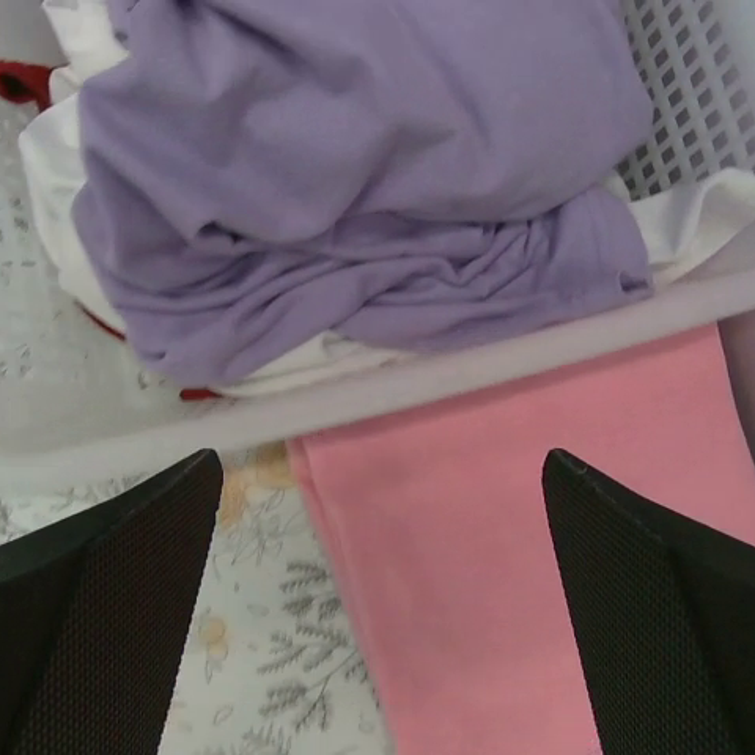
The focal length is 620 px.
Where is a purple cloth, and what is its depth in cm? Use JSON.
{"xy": [316, 165], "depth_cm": 20.2}
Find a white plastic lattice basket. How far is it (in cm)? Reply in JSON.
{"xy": [24, 400], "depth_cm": 24.1}
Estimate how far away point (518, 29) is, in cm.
21.7
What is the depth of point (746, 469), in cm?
30.6
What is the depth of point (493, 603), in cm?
28.2
